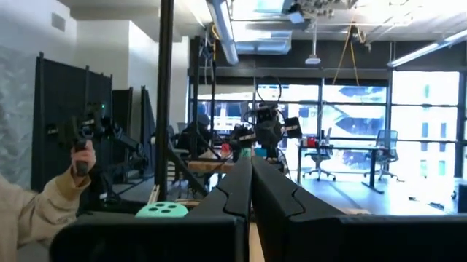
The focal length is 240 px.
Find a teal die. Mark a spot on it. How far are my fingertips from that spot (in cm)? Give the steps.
Where the fingertips would meet: at (255, 170), depth: about 10.9 cm
Teal die: at (159, 209), depth: about 43.4 cm
Ahead = object depth - fingertip depth = 43.4 - 10.9 = 32.5 cm
Right of the fingertips: about -14.4 cm
Down from the fingertips: about 12.8 cm
Distance = sqrt(ahead^2 + right^2 + down^2) = sqrt(32.5^2 + (-14.4)^2 + 12.8^2) = 37.8 cm
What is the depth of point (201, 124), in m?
2.59
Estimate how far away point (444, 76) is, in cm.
435.1
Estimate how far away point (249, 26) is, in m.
4.10
